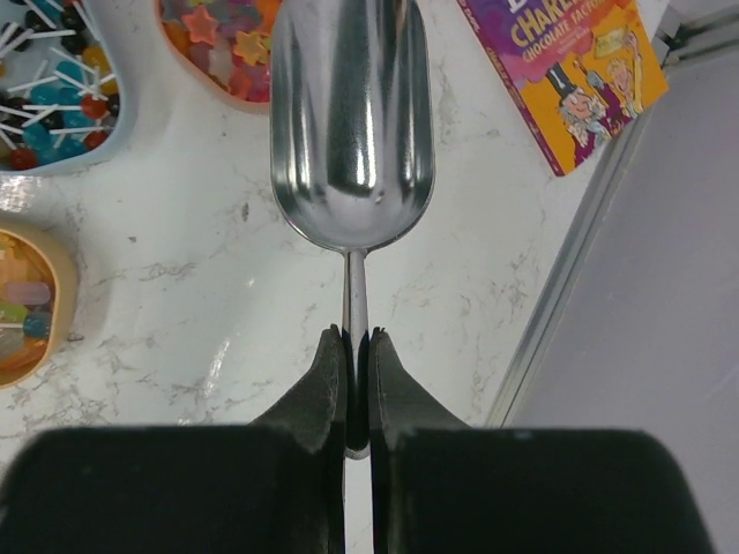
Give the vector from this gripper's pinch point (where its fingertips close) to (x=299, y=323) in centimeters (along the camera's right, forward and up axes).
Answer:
(-5.3, 21.7, -1.6)

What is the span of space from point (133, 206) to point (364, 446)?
0.281 m

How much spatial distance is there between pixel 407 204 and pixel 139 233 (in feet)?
0.815

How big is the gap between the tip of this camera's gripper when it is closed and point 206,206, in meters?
0.228

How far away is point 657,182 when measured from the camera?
0.428 metres

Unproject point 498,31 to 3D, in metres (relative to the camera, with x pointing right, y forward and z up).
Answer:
(0.105, 0.358, 0.197)

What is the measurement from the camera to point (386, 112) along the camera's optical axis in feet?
0.447

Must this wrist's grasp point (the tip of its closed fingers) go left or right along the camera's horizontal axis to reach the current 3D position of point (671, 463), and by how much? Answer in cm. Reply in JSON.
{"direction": "right", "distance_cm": 2.5}

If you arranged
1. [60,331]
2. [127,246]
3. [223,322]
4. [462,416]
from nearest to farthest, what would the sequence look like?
[60,331] < [127,246] < [223,322] < [462,416]

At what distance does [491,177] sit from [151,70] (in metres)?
0.275

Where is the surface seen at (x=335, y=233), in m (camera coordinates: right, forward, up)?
(-0.010, 0.142, 0.014)

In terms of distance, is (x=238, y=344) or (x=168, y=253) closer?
(x=168, y=253)

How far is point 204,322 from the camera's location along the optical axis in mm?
345

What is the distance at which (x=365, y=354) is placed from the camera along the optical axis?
128 millimetres

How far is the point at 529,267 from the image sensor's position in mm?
420

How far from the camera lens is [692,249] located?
0.374m

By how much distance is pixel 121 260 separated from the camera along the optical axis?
320 mm

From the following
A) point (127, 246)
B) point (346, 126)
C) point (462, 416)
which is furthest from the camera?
point (462, 416)

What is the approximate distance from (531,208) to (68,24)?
0.371 meters

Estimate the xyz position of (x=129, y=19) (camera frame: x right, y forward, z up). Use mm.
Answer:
(-158, 296, 172)

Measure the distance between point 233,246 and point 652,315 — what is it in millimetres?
354

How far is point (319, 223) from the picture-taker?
142 millimetres

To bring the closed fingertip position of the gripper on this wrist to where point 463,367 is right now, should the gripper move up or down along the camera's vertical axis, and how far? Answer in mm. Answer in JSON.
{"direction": "down", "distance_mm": 62}

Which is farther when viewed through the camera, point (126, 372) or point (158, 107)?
point (126, 372)

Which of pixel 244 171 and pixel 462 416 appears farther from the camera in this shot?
pixel 462 416

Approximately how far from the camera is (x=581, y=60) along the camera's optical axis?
38.1 cm

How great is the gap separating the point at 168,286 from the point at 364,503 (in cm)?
26.1
